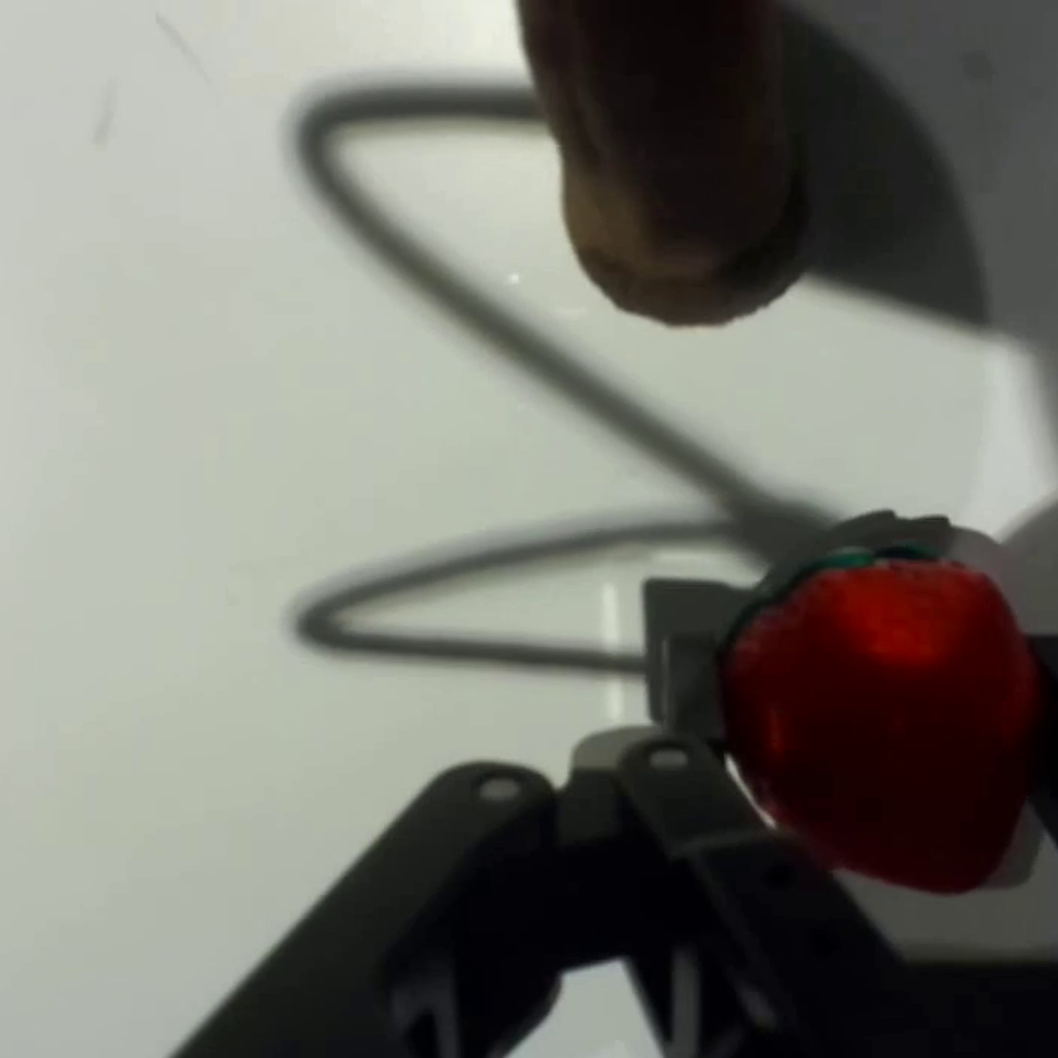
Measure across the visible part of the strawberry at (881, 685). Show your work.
Actual size ≈ 4.3 cm
Edge pixels: (861, 873), (896, 558)
Size in the image = sqrt((896 - 861)^2 + (873 - 558)^2) = 317 px
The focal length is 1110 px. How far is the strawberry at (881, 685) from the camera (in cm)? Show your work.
Depth = focal length * actual size / size in the image = 1110 * 4.3 / 317 = 15.1 cm
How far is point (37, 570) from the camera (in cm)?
20.3
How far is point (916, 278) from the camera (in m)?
0.158
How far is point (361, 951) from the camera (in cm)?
9.3
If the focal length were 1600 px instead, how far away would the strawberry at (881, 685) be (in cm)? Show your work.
Depth = focal length * actual size / size in the image = 1600 * 4.3 / 317 = 21.7 cm
